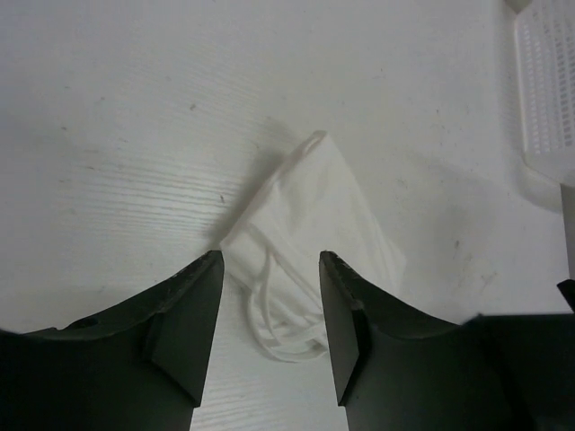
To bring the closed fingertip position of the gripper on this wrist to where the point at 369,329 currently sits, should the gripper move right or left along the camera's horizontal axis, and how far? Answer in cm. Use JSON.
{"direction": "right", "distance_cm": 2.2}

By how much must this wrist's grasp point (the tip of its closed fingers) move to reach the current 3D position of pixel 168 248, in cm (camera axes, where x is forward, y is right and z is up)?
(6.6, -6.4, 0.0)

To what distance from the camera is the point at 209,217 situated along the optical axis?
0.766 feet

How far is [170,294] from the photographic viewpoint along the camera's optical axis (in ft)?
0.314

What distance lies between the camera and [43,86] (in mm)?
186

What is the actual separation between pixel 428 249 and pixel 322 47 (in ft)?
0.755

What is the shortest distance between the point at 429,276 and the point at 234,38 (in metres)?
0.297

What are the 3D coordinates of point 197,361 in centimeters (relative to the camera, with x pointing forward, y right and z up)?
(10.7, -2.6, -4.3)

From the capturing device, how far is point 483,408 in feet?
0.115

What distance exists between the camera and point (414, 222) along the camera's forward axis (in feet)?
1.198

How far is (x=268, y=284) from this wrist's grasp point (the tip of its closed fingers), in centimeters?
8.7

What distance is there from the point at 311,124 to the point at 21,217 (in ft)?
0.699

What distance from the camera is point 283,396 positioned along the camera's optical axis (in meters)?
0.252

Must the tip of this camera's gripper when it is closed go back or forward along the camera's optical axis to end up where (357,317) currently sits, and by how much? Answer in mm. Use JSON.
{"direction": "back", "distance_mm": 71}

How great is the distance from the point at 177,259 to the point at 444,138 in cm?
35.2

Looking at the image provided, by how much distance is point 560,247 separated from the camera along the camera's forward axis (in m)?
0.608

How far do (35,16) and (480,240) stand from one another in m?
0.483

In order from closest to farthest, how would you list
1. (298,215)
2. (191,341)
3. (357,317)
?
(357,317) < (191,341) < (298,215)

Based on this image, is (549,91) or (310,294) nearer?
(310,294)

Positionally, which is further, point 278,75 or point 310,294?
point 278,75

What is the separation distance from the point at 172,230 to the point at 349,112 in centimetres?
19.9

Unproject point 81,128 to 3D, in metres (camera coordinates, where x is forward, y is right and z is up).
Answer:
(0.195, -0.112, 0.051)

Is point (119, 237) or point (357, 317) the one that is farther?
point (119, 237)

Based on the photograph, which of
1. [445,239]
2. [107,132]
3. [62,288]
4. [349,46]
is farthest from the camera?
[445,239]

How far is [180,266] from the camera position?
0.716ft

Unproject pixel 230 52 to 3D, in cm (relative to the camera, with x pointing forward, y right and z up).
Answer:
(25.7, -3.7, 12.4)

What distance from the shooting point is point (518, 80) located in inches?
22.52
